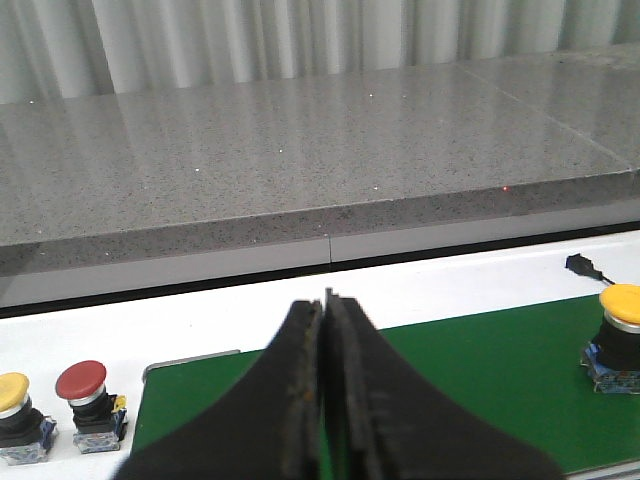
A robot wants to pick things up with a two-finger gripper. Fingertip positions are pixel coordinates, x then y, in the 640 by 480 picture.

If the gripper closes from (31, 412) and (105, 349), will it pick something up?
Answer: No

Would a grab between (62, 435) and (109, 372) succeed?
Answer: Yes

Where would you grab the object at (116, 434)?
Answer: [[53, 423], [127, 384]]

